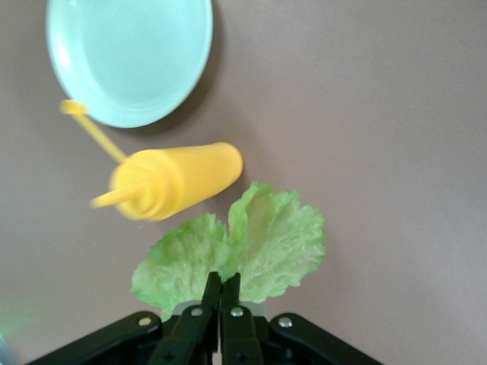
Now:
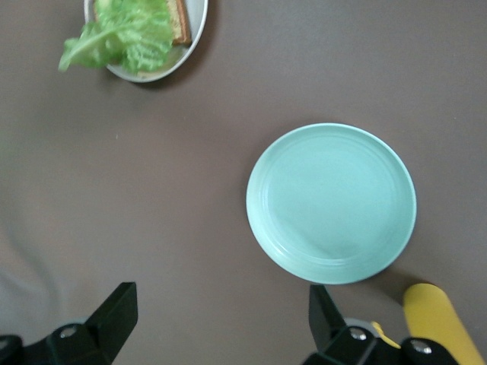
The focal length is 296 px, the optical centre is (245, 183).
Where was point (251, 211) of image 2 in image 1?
[55, 35]
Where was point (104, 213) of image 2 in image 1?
out of view
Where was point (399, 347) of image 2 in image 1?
on the gripper
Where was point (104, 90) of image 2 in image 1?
out of view
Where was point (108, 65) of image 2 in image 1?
out of view
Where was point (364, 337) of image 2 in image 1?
on the gripper
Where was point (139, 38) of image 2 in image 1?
out of view
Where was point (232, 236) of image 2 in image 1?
[46, 77]
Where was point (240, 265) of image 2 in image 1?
[51, 113]
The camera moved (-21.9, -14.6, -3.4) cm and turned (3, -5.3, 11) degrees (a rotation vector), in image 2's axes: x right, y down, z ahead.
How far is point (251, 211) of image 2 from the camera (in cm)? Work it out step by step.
In image 1: (55, 35)
Lens distortion: small
Corrected for the turn = (55, 35) rotated by (-3, 5.3, -11) degrees = (74, 94)
Disparity in x = 74 - 251 = -177 px
Pixels from centre = 74 - 245 = -171 px
Depth = (focal length * move right - pixels from centre * move ahead) / disparity = (296 * (-21.9) - (-171) * (-3.4)) / (-177) = (-6482.4 - 581.4) / (-177) = -7063.8 / (-177) = 39.9 cm
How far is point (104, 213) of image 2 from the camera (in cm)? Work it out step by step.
In image 1: out of view, so can't triangulate
Depth ~ 51.4 cm
